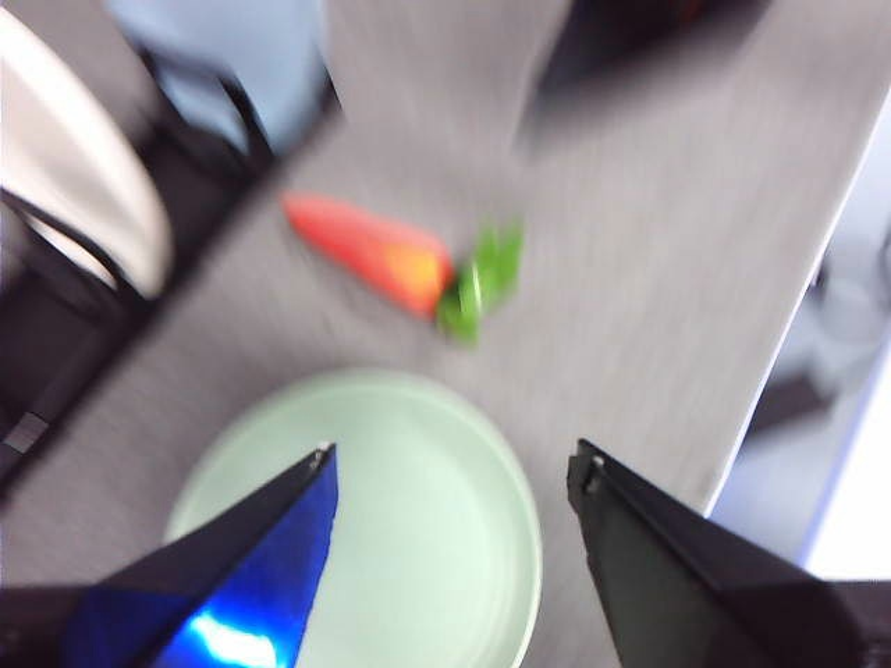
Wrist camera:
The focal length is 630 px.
Does the end effector have to travel left to line up with the green plate at 377,517? Answer: yes
What forward advance puts the fingertips level with the green plate at 377,517 in centimeters? Answer: 18.1
In the end effector's frame, what's the up/down move from the current aim to the green plate at 377,517 in centimeters? Positive means down. Answer: 14.8
